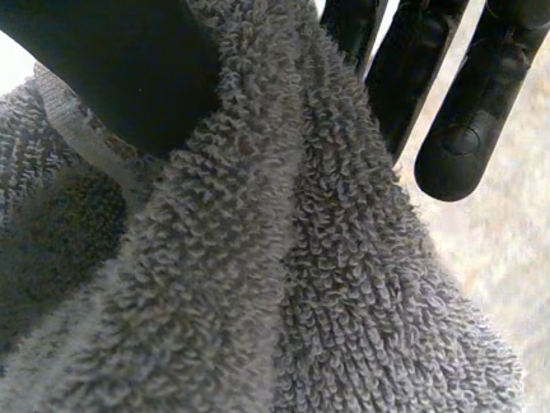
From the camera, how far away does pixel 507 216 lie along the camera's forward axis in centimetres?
70.1

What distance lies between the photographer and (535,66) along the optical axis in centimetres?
72.7

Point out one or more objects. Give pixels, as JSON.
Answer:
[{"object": "towel", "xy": [275, 332]}]

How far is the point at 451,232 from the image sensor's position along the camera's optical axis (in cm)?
75.6

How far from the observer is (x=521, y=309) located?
65.6cm

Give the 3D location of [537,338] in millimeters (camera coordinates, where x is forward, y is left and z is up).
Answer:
(633, -337, -169)

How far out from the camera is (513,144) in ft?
2.369

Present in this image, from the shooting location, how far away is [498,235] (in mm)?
703

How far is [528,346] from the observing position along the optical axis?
638 mm

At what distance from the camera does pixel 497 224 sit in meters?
0.709
